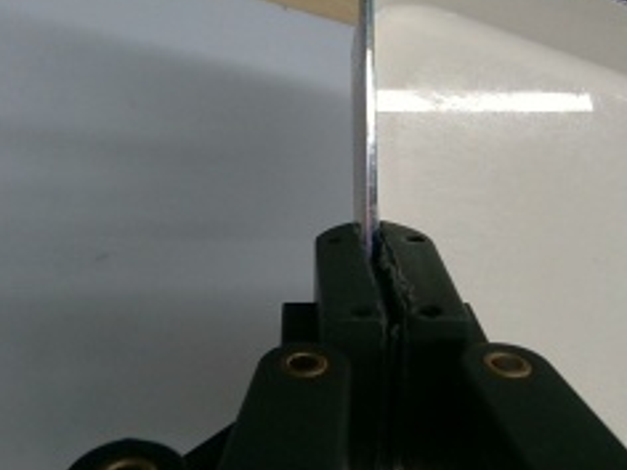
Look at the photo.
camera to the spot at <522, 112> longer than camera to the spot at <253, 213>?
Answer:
no
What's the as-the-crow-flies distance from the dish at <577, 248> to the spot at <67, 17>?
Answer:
20.8 centimetres
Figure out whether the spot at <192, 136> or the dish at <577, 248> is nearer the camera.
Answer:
the dish at <577, 248>
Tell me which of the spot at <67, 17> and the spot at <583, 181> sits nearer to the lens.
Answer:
the spot at <583, 181>
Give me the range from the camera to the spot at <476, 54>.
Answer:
17.7 centimetres
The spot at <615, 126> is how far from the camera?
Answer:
19.6 centimetres
